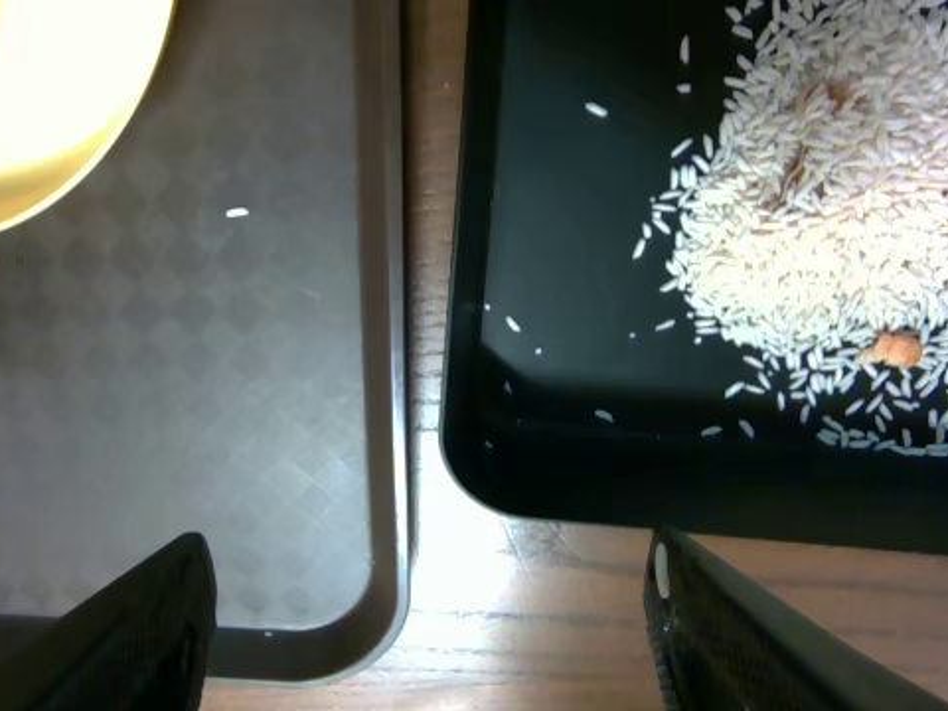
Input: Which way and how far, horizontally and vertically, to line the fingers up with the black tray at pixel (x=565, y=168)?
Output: 42 millimeters right, then 43 millimeters up.
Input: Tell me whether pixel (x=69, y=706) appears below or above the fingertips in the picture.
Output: Below.
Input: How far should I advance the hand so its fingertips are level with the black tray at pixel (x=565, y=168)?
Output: 119 millimeters.
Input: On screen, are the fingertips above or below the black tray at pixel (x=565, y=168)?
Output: Below.
